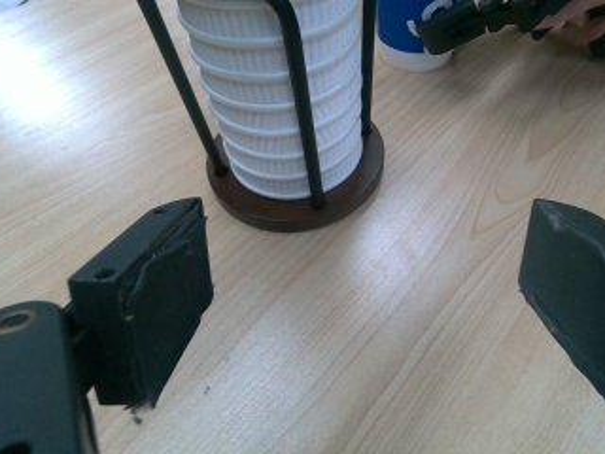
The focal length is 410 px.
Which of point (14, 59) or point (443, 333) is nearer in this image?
point (443, 333)

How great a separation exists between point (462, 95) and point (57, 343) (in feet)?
0.945

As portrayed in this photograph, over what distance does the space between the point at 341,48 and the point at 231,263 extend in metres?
0.120

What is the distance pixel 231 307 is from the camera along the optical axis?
0.677 feet

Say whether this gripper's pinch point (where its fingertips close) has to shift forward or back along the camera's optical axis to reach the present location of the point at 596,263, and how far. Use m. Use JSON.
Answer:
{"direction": "back", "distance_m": 0.034}

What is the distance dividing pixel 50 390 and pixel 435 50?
0.277 m

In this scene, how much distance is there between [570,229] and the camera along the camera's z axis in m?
0.080

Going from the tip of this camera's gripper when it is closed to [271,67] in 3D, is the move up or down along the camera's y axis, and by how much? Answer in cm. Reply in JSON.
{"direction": "up", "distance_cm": 5.9}

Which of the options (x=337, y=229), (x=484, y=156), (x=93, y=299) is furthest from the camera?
(x=484, y=156)

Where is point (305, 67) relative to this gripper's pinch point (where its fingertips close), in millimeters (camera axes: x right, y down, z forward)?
(-13, -57, 51)

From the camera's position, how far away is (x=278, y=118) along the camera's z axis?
0.185 metres

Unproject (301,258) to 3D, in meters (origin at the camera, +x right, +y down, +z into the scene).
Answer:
(0.000, 0.016, 0.218)

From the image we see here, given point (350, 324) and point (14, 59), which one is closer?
point (350, 324)

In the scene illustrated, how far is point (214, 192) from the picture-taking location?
24.1 cm

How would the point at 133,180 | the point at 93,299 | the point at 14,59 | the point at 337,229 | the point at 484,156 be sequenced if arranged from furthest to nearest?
the point at 14,59 → the point at 133,180 → the point at 484,156 → the point at 337,229 → the point at 93,299

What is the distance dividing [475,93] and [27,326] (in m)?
0.294

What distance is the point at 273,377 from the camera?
18.3 centimetres

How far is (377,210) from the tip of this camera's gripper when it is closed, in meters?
0.127

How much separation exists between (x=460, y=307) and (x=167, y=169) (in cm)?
19.6

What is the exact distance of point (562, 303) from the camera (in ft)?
0.271

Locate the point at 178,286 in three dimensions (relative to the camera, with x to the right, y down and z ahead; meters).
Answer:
(-0.026, 0.013, 0.090)

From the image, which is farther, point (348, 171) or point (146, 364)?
point (348, 171)

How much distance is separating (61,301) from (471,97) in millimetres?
282

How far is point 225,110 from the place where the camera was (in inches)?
7.61

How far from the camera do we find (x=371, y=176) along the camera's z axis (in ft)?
0.760

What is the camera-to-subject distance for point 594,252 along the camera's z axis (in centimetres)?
7.3

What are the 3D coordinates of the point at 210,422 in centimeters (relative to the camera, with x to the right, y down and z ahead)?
(-3.8, 8.2, 17.5)
